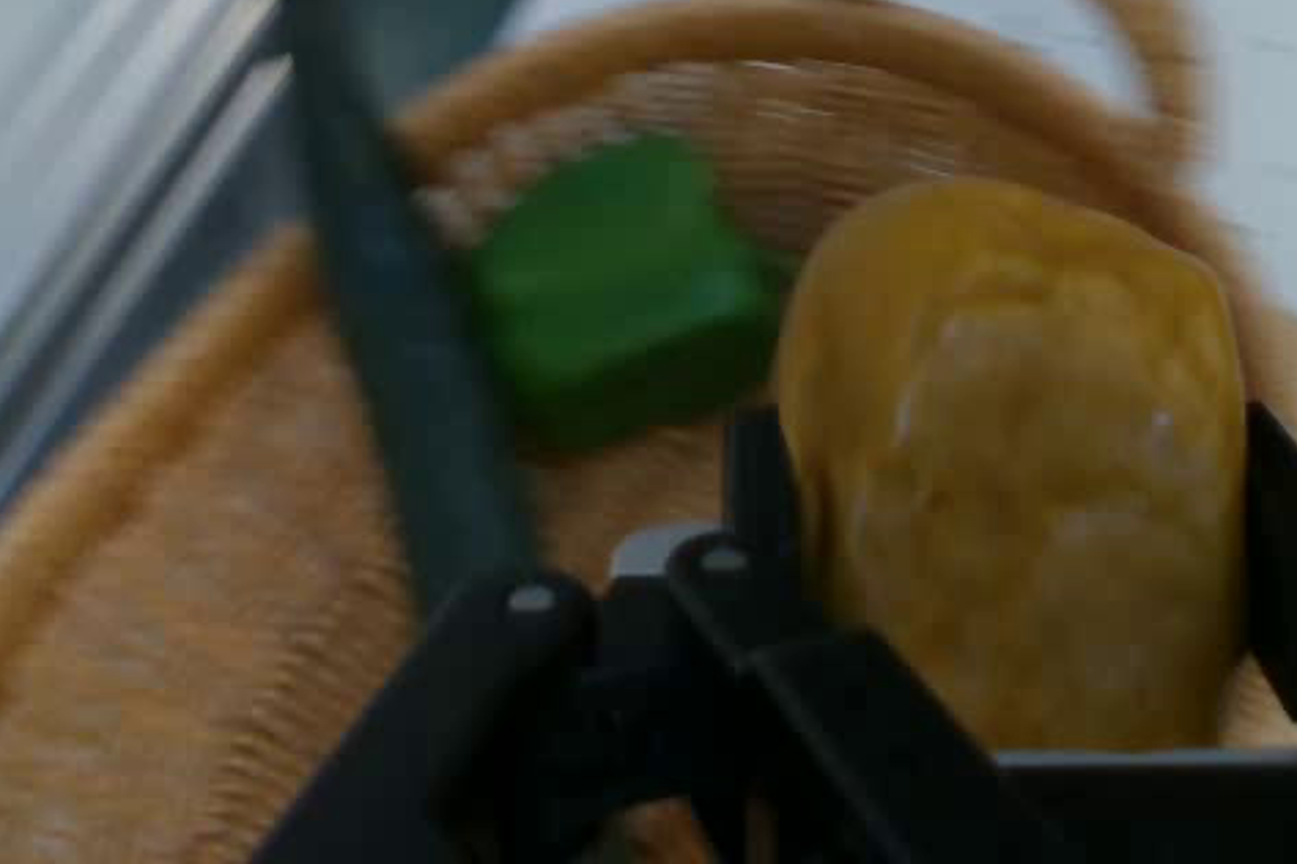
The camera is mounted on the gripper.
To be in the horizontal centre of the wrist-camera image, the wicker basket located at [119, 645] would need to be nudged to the right.
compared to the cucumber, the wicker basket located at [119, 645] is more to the left in this shot.
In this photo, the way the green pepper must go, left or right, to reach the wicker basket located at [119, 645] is left.
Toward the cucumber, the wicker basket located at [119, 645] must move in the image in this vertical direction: up.
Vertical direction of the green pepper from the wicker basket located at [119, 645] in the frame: up
